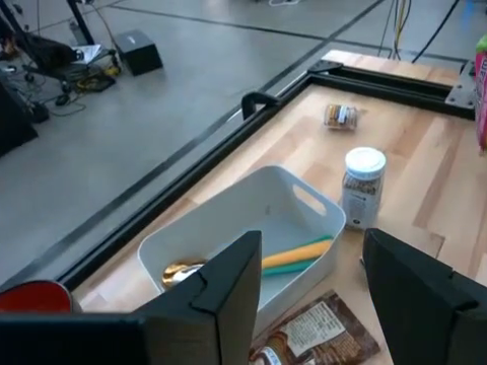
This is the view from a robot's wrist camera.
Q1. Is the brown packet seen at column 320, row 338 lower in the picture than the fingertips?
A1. Yes.

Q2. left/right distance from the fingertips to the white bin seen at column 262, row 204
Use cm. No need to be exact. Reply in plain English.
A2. Measured left/right from the fingertips, the white bin seen at column 262, row 204 sits 4 centimeters to the left.

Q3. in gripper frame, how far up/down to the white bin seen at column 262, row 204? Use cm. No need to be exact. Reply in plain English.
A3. For the arm to point straight at the white bin seen at column 262, row 204, its up/down shift in the end effector's frame is 12 centimeters down.

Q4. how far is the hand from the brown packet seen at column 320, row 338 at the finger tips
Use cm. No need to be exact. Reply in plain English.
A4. From the fingertips, the distance to the brown packet seen at column 320, row 338 comes to 26 centimeters.

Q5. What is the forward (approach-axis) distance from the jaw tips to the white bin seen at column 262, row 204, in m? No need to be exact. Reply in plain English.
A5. Moving straight along its axis, the tool tip reaches the level of the white bin seen at column 262, row 204 after 0.31 meters.

